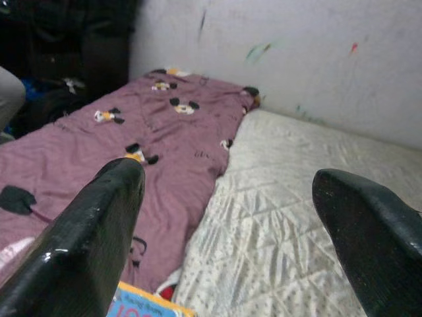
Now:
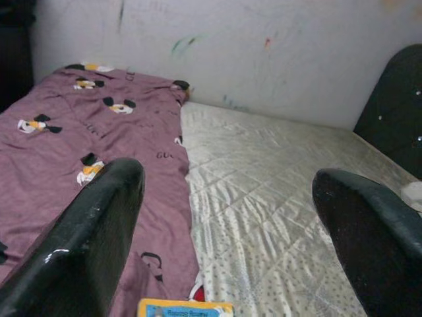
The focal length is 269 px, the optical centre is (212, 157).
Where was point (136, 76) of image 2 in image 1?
[210, 81]
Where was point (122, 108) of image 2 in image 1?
[184, 109]
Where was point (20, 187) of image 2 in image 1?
[70, 162]
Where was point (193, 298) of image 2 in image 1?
[160, 293]
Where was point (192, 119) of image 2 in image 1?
[254, 125]
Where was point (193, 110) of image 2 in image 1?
[258, 117]
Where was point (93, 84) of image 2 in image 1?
[167, 86]
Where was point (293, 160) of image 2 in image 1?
hidden
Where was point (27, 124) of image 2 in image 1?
[100, 114]
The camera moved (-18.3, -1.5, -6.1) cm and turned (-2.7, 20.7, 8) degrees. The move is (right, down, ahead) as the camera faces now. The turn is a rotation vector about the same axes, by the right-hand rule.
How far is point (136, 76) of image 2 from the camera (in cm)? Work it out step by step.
In image 1: (210, 81)
Lens distortion: small
Corrected for the turn = (210, 81) rotated by (2.7, -20.7, -8) degrees = (94, 69)
Disparity in x = 94 - 136 = -42 px
Pixels from centre = 94 - 212 = -118 px
Depth = (focal length * move right - pixels from centre * move ahead) / disparity = (269 * (-18.3) - (-118) * (-6.1)) / (-42) = (-4922.7 - 719.8) / (-42) = -5642.5 / (-42) = 134.3 cm
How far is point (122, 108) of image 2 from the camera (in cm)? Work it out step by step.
In image 1: (184, 109)
Lens distortion: small
Corrected for the turn = (184, 109) rotated by (2.7, -20.7, -8) degrees = (68, 102)
Disparity in x = 68 - 122 = -54 px
Pixels from centre = 68 - 212 = -144 px
Depth = (focal length * move right - pixels from centre * move ahead) / disparity = (269 * (-18.3) - (-144) * (-6.1)) / (-54) = (-4922.7 - 878.4) / (-54) = -5801.1 / (-54) = 107.4 cm
